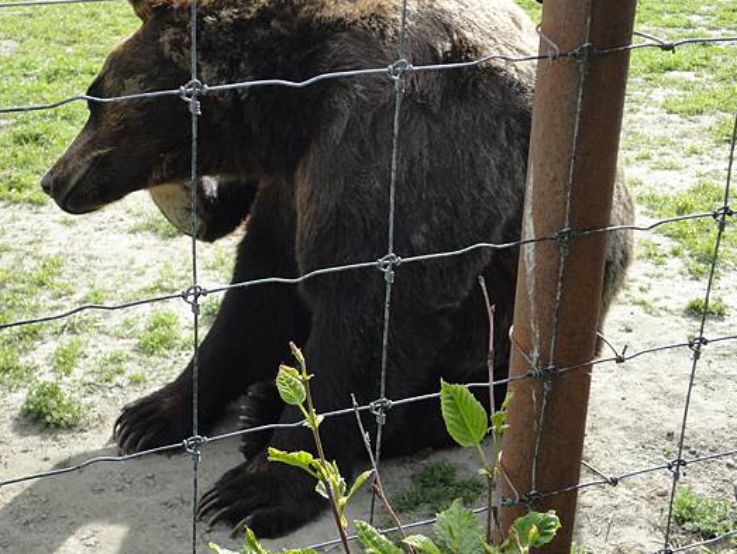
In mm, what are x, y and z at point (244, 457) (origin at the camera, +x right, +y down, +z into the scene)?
(-450, 655, 4223)

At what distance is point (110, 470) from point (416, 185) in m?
1.47

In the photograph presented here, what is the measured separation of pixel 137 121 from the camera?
391cm

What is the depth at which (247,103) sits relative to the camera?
3870 millimetres

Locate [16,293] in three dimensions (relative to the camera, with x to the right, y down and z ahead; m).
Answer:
(-1.62, 0.08, 5.34)

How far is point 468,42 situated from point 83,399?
2.05 m

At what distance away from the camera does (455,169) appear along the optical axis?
12.4 ft

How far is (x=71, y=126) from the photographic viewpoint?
24.8 ft

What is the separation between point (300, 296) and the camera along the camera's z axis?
13.6ft

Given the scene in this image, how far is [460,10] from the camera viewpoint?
387cm

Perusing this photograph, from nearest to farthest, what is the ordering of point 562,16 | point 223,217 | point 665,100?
point 562,16, point 223,217, point 665,100

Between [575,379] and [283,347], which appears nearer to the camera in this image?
[575,379]

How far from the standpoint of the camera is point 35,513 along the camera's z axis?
3814mm

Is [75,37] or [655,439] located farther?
[75,37]

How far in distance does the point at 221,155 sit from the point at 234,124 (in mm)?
139

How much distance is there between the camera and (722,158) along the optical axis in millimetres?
7191

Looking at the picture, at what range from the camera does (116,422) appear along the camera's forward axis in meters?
4.33

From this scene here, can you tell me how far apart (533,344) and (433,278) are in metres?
1.06

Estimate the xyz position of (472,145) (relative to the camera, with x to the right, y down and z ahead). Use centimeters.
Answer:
(34, -43, 380)

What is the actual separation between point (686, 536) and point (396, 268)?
125cm

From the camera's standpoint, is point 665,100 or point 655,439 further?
point 665,100

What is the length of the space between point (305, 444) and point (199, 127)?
1.12 m

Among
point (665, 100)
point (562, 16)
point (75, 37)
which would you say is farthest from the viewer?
point (75, 37)
